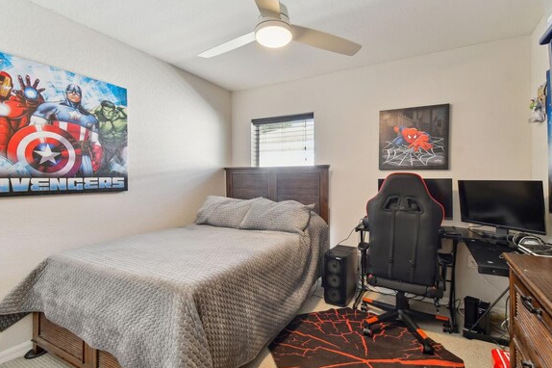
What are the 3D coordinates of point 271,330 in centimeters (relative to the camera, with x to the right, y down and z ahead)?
(-3, 107, 199)

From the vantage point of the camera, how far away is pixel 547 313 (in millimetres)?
868

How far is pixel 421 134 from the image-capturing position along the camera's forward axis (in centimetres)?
276

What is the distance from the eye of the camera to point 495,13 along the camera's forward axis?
79.7 inches

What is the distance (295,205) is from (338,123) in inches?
46.2

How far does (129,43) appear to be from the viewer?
8.72ft

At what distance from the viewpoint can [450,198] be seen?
253cm

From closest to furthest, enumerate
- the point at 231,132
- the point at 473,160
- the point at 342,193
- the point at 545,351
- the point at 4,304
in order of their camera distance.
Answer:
1. the point at 545,351
2. the point at 4,304
3. the point at 473,160
4. the point at 342,193
5. the point at 231,132

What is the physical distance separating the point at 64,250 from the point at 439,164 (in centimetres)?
344

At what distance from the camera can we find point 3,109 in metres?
1.94

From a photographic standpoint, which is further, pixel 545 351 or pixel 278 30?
pixel 278 30

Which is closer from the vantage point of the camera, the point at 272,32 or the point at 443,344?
the point at 272,32

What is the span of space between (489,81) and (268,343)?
9.98 feet

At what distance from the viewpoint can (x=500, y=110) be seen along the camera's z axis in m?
2.42

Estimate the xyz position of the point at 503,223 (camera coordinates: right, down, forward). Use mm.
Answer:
(1822, 310, 2099)

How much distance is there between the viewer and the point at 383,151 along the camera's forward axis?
9.70 feet

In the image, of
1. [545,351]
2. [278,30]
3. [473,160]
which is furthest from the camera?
[473,160]

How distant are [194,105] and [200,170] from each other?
2.79 ft

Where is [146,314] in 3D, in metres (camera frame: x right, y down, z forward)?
(-0.68, 0.68, 1.45)

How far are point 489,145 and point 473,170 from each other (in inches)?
10.2

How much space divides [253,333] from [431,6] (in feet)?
8.79

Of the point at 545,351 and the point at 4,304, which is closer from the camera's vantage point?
the point at 545,351

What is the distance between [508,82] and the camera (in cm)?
237
